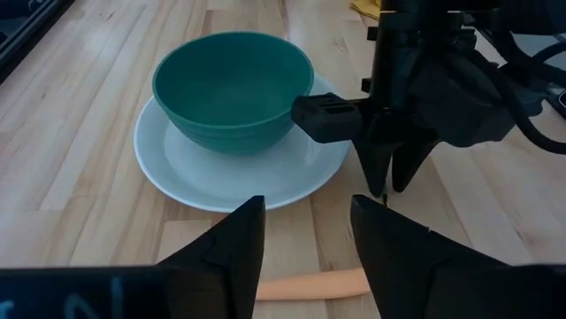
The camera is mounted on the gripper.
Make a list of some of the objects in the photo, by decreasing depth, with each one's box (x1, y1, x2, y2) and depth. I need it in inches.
green bowl: [153, 32, 314, 155]; 13.0 in
white plate: [134, 97, 350, 213]; 11.1 in
orange handle: [256, 268, 371, 300]; 8.5 in

